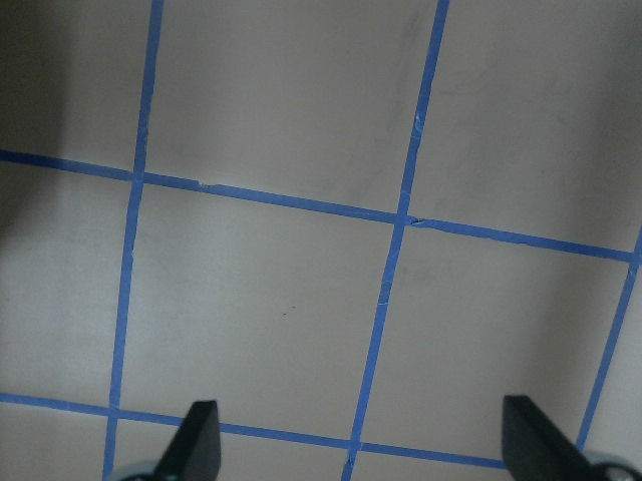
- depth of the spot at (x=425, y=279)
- The depth is 45.6 centimeters.
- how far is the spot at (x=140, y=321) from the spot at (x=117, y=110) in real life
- The distance is about 19.9 centimeters.
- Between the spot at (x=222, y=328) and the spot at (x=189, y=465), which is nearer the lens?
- It's the spot at (x=189, y=465).
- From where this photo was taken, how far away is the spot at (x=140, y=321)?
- Maybe 45.2 centimeters.
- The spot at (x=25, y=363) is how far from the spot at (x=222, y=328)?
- Straight line: 19.7 centimeters.
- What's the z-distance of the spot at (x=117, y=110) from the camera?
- Its depth is about 41.5 centimeters.
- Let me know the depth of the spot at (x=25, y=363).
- Somewhere near 45.5 centimeters.
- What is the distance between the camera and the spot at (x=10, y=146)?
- The depth is 41.7 centimeters.
